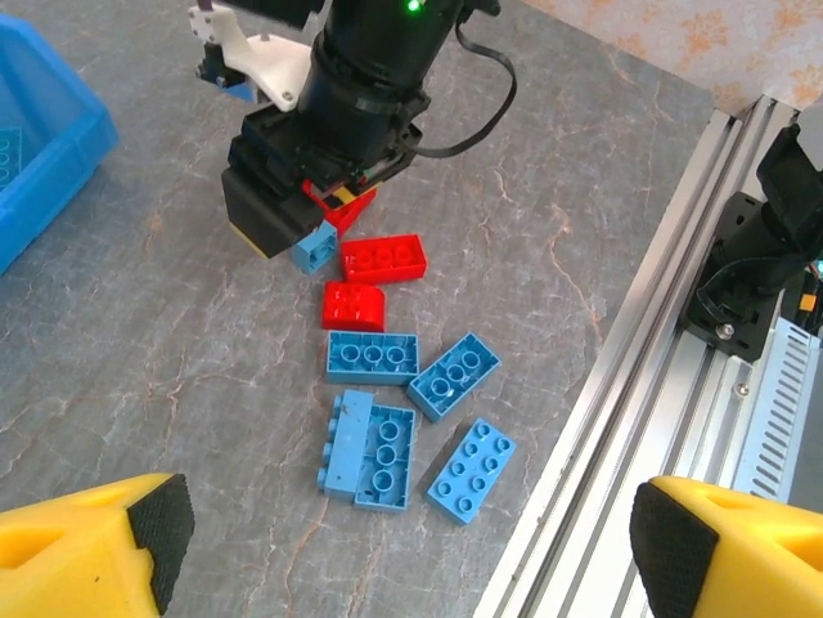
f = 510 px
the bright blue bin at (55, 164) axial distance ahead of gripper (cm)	29.8
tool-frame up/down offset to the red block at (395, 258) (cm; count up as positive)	-6.6
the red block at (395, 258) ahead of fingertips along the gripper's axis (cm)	31.1
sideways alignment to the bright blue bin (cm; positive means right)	-25.8
